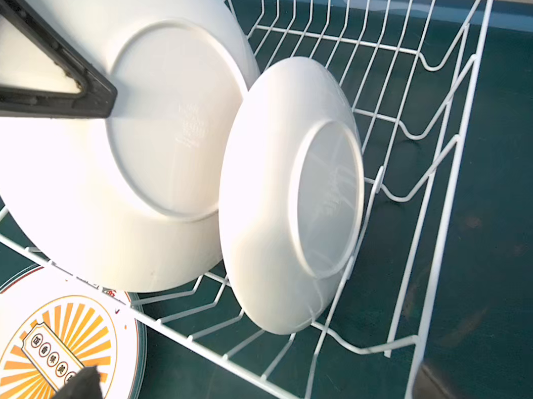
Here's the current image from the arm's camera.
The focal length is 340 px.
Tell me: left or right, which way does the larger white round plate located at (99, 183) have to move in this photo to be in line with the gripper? right
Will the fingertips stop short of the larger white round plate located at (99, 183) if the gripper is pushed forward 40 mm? yes
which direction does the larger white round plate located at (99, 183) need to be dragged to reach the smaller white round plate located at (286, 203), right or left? right
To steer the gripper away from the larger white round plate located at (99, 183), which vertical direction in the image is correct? down
